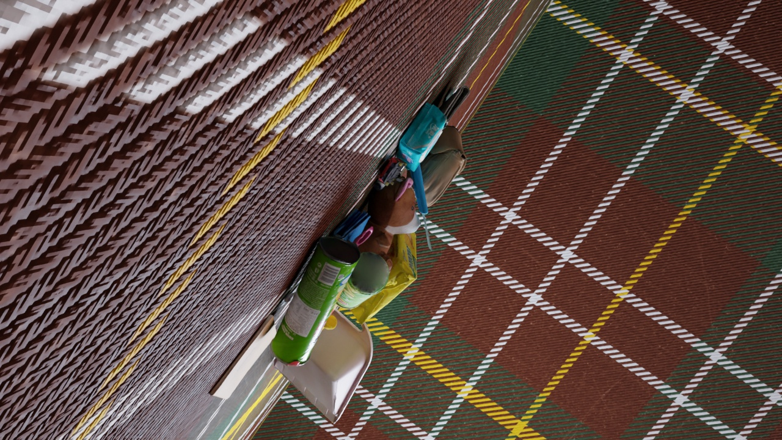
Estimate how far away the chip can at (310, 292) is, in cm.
90.3
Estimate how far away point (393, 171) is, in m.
0.97
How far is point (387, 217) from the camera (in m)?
1.03
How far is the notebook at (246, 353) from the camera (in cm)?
95.1
